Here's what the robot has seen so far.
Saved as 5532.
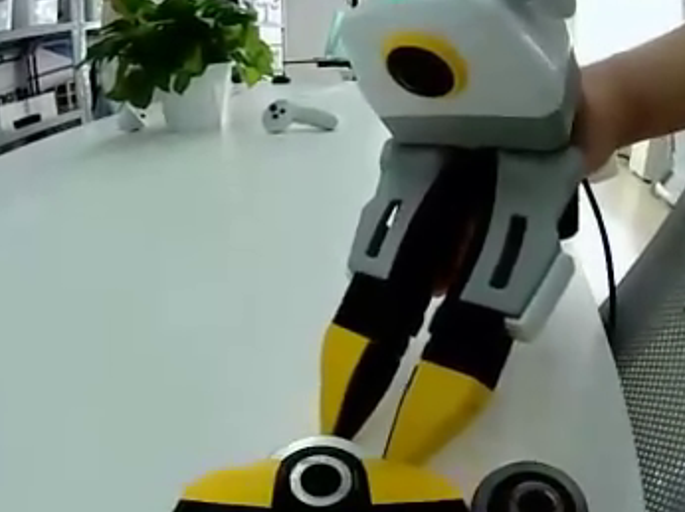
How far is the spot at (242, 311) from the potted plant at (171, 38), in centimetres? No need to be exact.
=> 63 cm.
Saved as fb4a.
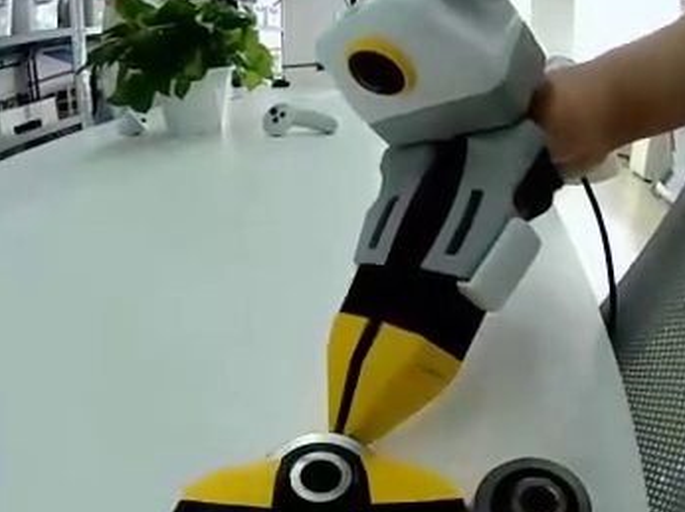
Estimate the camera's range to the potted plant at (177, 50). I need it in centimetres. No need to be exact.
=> 64 cm.
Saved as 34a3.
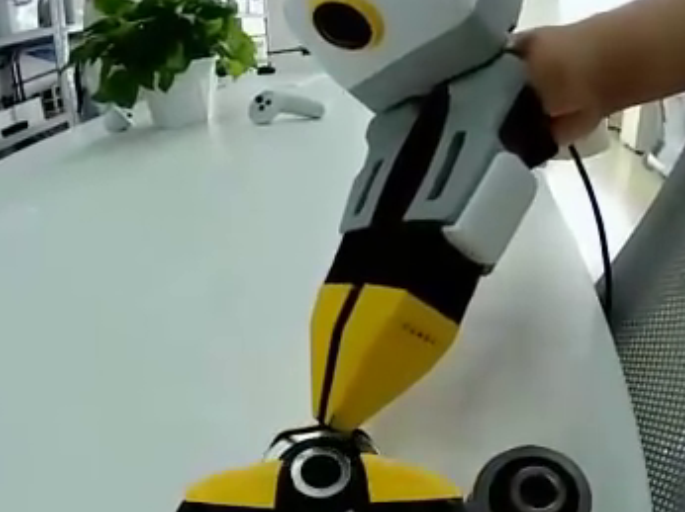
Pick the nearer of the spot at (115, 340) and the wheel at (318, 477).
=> The wheel at (318, 477).
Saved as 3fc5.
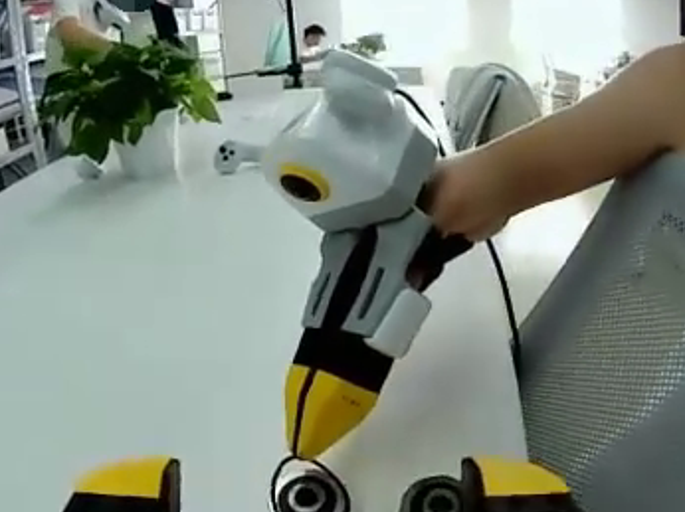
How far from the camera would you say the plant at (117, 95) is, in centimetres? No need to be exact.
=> 66 cm.
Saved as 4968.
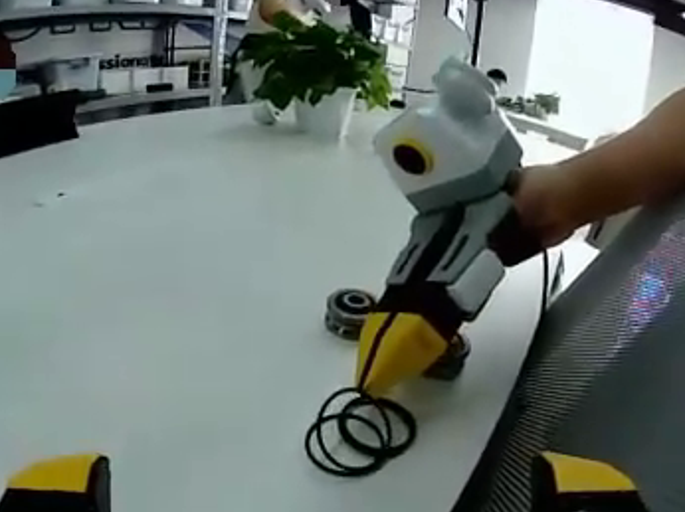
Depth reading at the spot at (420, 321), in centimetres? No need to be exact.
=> 21 cm.
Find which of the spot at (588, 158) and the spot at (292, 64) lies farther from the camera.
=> The spot at (292, 64).
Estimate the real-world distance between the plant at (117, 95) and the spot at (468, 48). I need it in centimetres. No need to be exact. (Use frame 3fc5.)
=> 531 cm.
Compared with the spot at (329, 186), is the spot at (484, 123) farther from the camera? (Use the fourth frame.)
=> Yes.
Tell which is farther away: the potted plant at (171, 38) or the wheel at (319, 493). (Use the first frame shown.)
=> The potted plant.
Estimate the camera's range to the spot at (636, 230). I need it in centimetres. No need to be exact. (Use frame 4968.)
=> 31 cm.
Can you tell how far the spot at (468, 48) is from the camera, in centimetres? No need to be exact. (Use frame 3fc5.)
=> 489 cm.
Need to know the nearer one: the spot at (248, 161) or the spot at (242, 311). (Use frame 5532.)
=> The spot at (242, 311).
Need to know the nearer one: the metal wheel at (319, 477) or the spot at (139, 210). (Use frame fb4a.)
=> The metal wheel at (319, 477).
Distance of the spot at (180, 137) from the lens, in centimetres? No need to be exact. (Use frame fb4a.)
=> 74 cm.
